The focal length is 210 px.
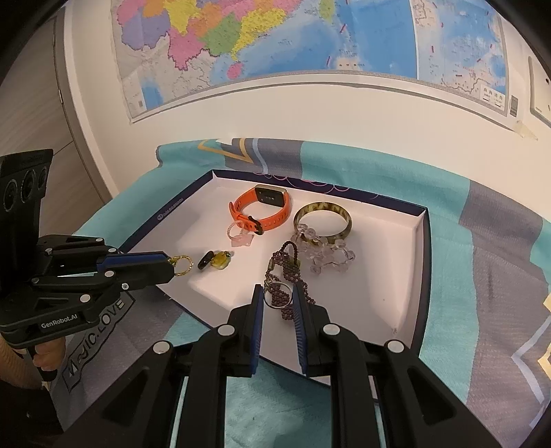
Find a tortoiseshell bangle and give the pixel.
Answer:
(322, 221)

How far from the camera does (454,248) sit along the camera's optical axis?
0.17 m

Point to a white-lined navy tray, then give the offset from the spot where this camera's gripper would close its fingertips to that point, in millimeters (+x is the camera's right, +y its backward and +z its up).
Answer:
[425, 276], offset (115, -4, 7)

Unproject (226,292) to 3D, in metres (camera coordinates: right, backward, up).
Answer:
(-0.044, -0.180, -0.048)

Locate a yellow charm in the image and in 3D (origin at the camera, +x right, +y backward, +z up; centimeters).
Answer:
(222, 262), at (-5.1, -19.6, -2.3)

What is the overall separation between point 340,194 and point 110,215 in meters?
0.42

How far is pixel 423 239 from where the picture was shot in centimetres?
16.7

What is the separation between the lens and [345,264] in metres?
0.18

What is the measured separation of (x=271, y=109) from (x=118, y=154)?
0.88 metres

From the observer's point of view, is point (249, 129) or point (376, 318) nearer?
point (376, 318)

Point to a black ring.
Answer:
[206, 264]

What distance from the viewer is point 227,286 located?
185 mm

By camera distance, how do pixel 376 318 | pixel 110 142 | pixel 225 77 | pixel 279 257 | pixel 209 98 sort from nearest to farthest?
pixel 376 318 → pixel 279 257 → pixel 225 77 → pixel 209 98 → pixel 110 142

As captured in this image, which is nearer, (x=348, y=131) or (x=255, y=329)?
(x=255, y=329)

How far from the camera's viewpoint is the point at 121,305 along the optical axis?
0.18 metres

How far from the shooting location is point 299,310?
3.75 inches

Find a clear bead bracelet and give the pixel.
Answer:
[329, 257]

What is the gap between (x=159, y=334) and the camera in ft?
0.51

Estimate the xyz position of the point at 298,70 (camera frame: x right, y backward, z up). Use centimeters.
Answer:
(3.0, -22.6, 23.6)

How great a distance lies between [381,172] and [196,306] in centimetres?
27.1

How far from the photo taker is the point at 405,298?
0.15 m

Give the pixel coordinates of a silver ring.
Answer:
(277, 287)

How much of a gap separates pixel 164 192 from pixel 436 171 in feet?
1.47
